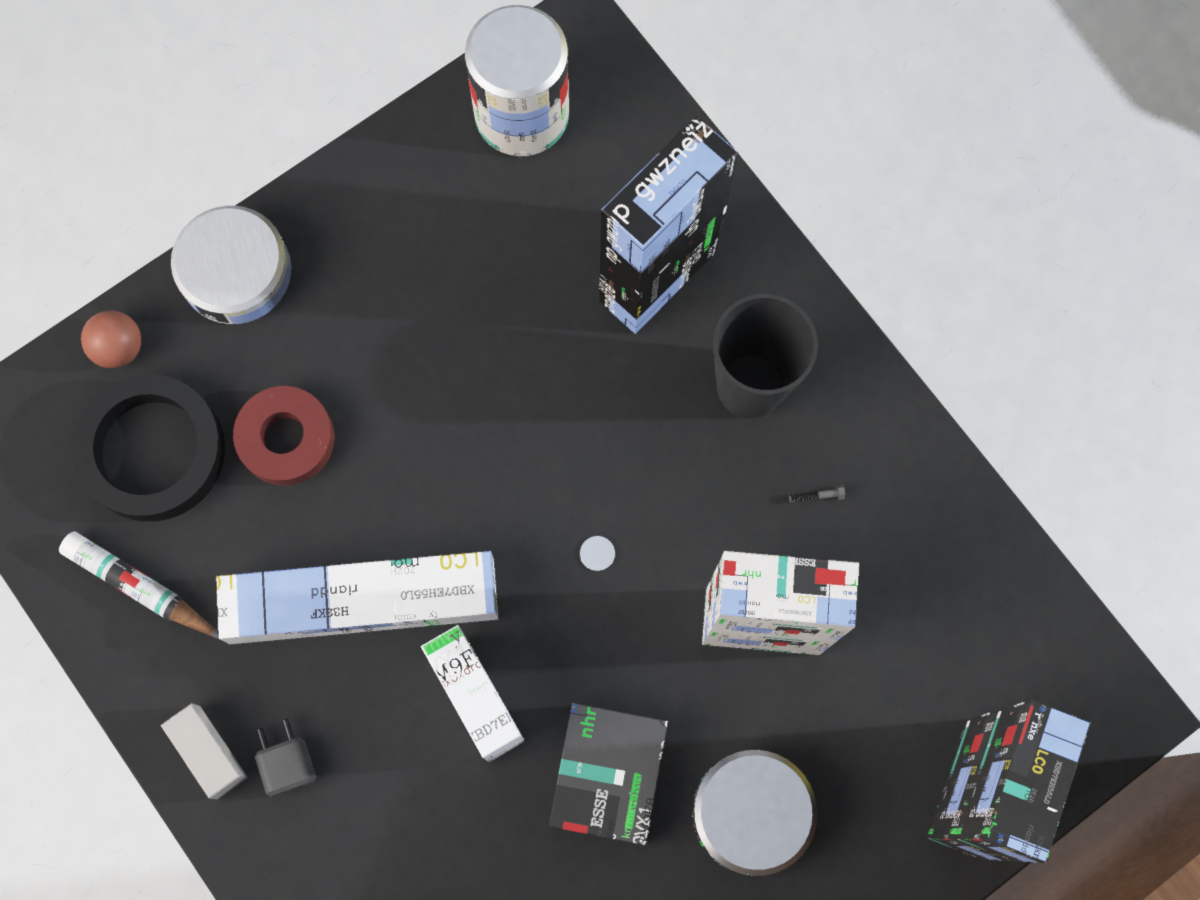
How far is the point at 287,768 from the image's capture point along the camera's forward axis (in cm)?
114.6

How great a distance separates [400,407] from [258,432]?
0.11 meters

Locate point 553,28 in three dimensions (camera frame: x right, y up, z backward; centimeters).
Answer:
(-3.4, 30.4, -117.8)

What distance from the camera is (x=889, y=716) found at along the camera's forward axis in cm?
117.6

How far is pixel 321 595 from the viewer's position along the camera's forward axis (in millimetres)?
1156

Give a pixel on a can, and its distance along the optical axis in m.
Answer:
(754, 812), 1.125 m

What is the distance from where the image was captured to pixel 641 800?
1.14m

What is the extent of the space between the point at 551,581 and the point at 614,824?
7.15 inches

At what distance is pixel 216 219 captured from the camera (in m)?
1.22

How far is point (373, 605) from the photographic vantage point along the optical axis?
115.5 cm

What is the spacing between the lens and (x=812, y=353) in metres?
1.13

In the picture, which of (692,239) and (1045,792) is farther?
(692,239)

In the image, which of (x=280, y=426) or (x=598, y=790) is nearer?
(x=598, y=790)

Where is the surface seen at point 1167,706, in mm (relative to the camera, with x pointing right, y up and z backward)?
(410, -185, -1179)

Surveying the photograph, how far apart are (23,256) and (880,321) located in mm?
1155

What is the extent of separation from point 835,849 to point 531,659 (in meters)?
0.25

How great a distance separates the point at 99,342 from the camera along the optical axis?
3.916 feet

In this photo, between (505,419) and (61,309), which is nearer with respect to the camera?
(505,419)
